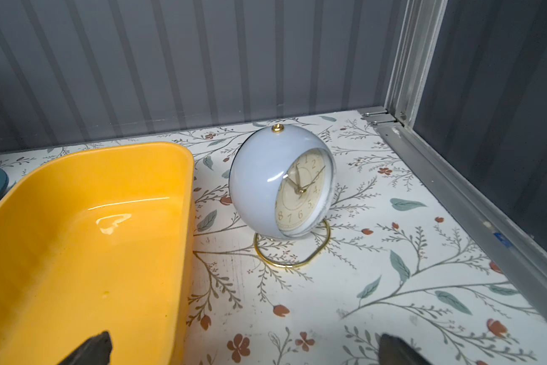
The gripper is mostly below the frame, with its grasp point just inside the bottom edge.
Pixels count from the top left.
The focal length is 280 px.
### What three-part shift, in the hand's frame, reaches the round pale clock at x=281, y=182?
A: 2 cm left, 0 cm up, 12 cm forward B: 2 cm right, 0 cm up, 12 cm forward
B: 2 cm right, 0 cm up, 12 cm forward

